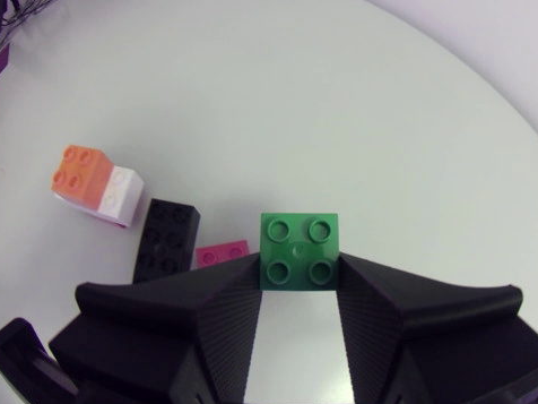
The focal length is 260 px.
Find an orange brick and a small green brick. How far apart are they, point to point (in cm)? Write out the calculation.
Orange brick: pixel (85, 173), depth ≈ 10.4 cm
Small green brick: pixel (298, 249), depth ≈ 9.9 cm
Difference across the image ≈ 12.3 cm
Depth difference = 10.4 - 9.9 = 0.5 cm
Straight-line distance = sqrt(difference across the image^2 + depth difference^2) = sqrt(12.3^2 + 0.5^2) = 12.3 cm
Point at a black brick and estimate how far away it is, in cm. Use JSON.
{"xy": [168, 237], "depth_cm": 13.6}
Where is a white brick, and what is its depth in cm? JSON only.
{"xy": [121, 194], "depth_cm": 12.3}
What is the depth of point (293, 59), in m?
0.24
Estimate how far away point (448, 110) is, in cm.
24.8
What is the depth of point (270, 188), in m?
0.18
